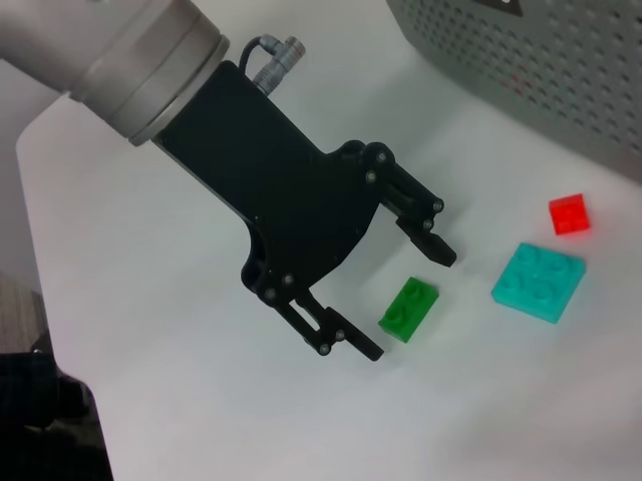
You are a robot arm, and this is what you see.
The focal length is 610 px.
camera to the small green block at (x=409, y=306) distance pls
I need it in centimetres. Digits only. 31.1
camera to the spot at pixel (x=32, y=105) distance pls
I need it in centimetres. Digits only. 71.6
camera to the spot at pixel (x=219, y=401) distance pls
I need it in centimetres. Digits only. 35.2
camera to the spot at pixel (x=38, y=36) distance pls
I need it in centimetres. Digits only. 19.7
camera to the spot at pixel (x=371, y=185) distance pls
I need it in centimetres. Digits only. 26.3
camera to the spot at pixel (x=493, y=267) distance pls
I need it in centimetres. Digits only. 31.0
